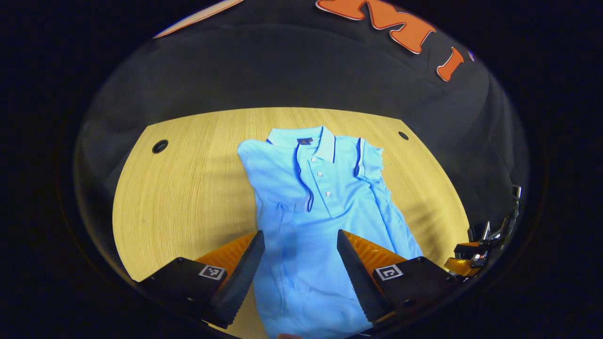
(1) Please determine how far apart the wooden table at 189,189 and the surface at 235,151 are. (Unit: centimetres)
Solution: Around 13.0 cm
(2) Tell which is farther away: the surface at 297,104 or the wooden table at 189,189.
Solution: The surface at 297,104
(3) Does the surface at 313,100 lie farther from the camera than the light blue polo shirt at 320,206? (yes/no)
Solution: Yes
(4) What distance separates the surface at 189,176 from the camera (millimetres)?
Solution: Around 236 mm
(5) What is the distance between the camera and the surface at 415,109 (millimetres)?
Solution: Around 467 mm
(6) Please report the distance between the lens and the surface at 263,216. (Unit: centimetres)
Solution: Around 22.0 cm
